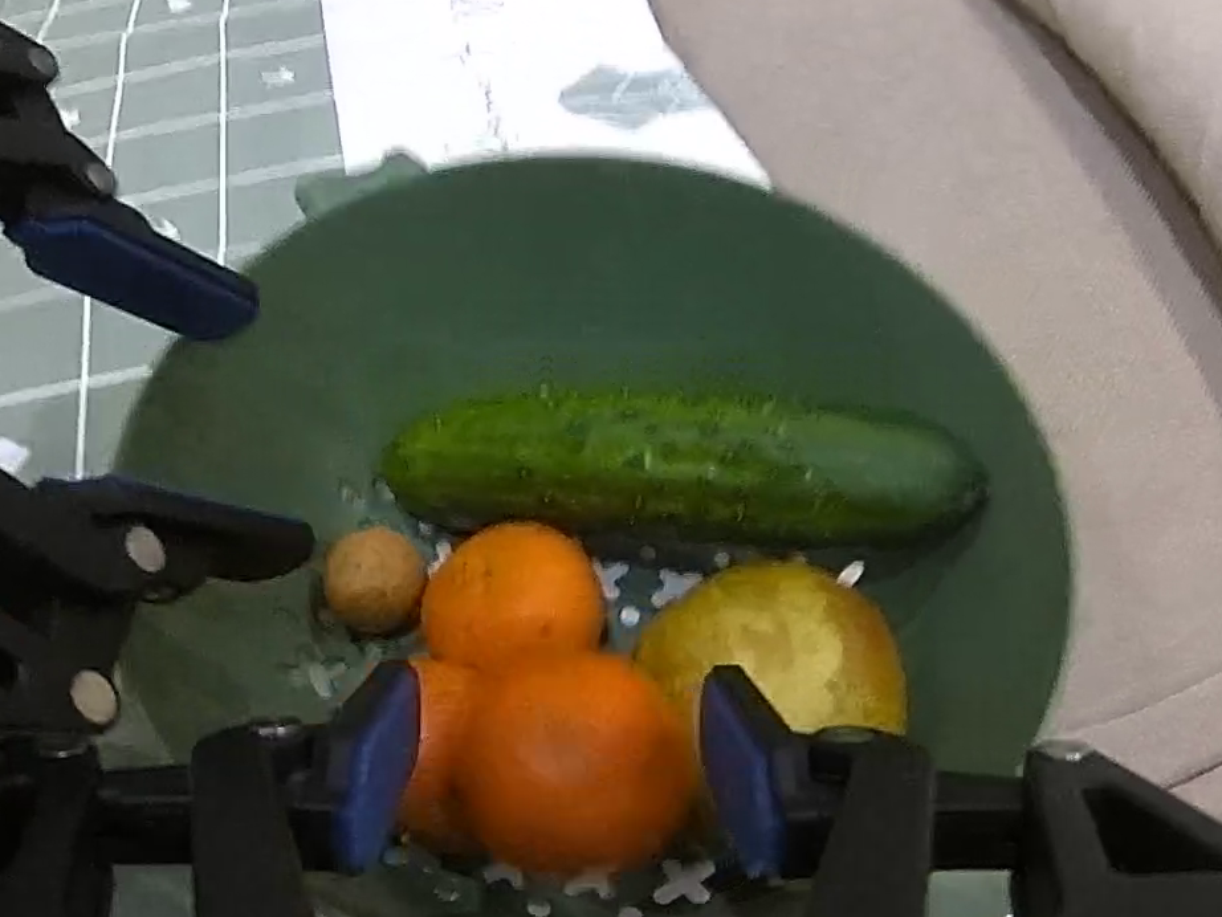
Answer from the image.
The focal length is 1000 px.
After spinning the image half a turn, is the yellow-green fruit at pixel [817, 648] on the left-hand side?
A. no B. yes
Answer: B
Which of the yellow-green fruit at pixel [817, 648] or the cucumber has the larger y coordinate if y increases upward in the image?
A. the yellow-green fruit B. the cucumber
Answer: B
